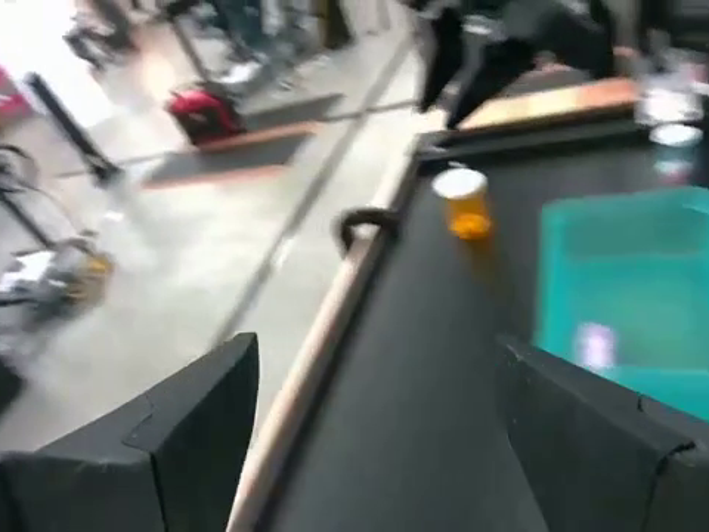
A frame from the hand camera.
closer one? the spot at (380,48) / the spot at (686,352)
the spot at (686,352)
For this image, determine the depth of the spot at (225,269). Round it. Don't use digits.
two hundred thirty-three centimetres
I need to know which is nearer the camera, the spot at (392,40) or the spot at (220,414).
the spot at (220,414)
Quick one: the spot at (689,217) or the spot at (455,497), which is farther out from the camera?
the spot at (689,217)
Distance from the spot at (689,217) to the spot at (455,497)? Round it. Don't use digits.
thirty centimetres
